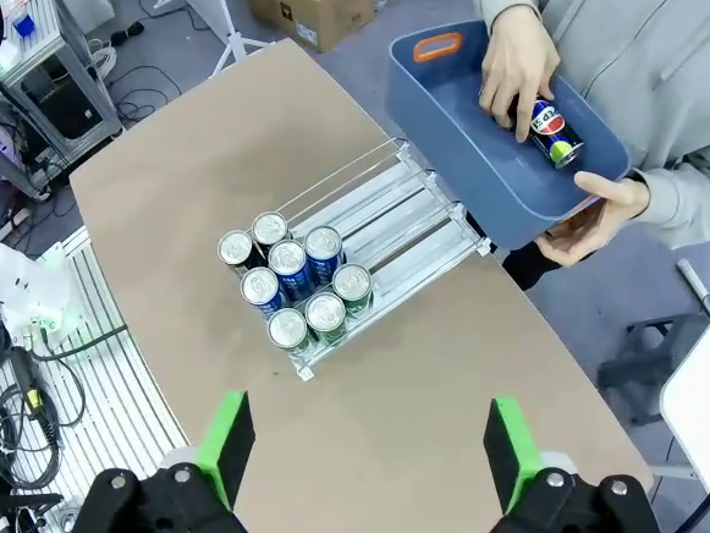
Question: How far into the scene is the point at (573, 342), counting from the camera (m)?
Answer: 1.576

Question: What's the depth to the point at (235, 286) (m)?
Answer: 0.728

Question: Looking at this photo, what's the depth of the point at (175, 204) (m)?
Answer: 0.784

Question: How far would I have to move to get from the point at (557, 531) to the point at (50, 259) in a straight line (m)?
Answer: 1.118

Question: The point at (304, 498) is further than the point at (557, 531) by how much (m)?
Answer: 0.531

